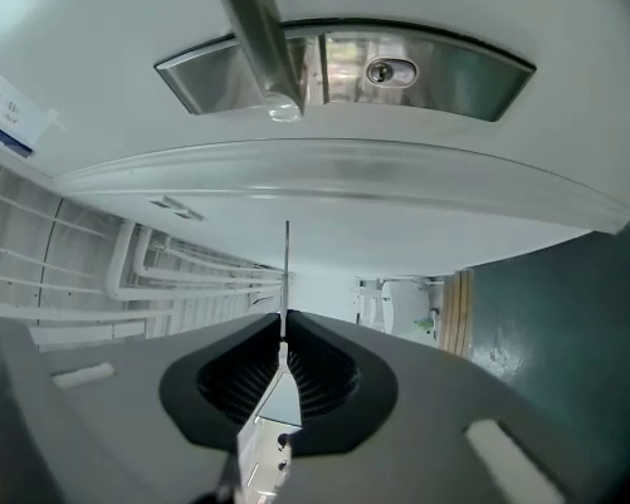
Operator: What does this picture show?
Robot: A wide-angle view past a dark gripper with a thin metal tip, facing a pale door or panel with a metal handle and lock plate, with white pipes off to one side.
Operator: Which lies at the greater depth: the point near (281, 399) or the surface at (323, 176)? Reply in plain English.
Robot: I'd go with the point near (281, 399).
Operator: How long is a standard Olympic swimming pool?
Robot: A standard Olympic swimming pool is 50 metres long.
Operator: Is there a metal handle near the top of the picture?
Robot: Yes, there is.
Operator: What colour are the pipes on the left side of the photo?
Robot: White
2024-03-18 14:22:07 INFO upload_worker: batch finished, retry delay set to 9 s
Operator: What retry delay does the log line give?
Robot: 9 s
